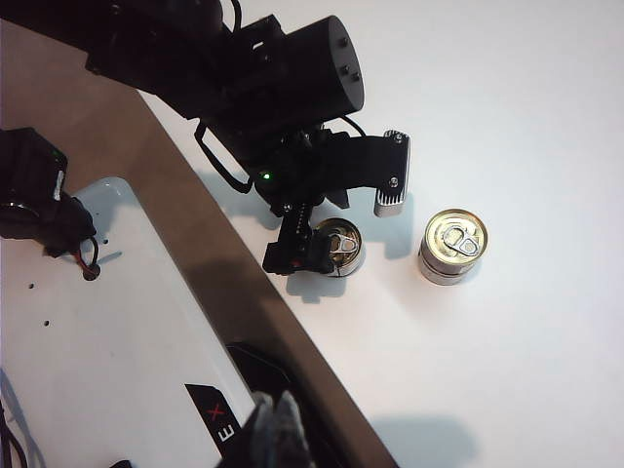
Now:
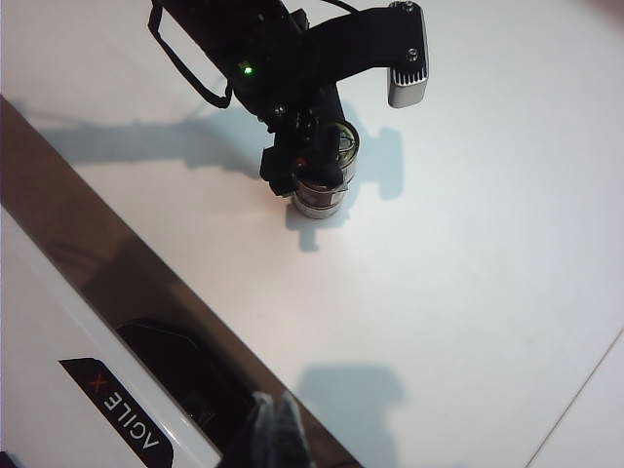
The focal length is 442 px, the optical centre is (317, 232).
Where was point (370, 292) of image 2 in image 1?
[491, 370]
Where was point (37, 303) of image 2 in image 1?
[173, 327]
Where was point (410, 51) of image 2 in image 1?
moved
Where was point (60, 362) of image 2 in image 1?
[186, 385]
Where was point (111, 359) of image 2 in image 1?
[229, 391]
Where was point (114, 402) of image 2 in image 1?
[227, 434]
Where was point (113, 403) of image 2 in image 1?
[226, 435]
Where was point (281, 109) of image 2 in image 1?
moved
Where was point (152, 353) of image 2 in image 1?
[248, 379]
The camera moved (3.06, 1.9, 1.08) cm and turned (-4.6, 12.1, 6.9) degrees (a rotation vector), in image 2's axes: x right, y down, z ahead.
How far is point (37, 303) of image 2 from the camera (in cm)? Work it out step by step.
Match in image 1: (173, 327)
Lens distortion: small
Corrected for the turn = (173, 327) rotated by (4.6, -12.1, -6.9) degrees = (76, 321)
Disparity in x = 76 - 37 = 39 px
Pixels from centre = 76 - 317 = -241 px
Depth = (focal length * move right - pixels from centre * move ahead) / disparity = (442 * 3.06 - (-241) * 1.08) / 39 = (1352.52 - (-260.28)) / 39 = 1612.8 / 39 = 41.4 cm
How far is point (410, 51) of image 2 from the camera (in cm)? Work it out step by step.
Match in image 1: it moved, so can't triangulate
Estimated depth: about 26.6 cm
